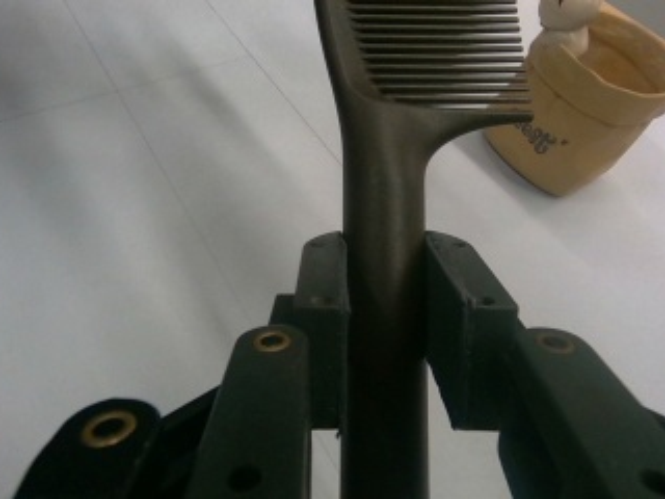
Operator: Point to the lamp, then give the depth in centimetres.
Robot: lamp not visible
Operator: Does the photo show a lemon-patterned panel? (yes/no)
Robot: no
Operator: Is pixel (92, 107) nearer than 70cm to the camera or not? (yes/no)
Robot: yes
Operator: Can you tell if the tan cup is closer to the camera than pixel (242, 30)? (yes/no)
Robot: yes
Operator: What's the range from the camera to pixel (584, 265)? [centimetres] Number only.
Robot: 24.8
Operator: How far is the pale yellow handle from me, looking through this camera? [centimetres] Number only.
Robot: no pale yellow handle in view
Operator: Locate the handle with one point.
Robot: (385, 238)
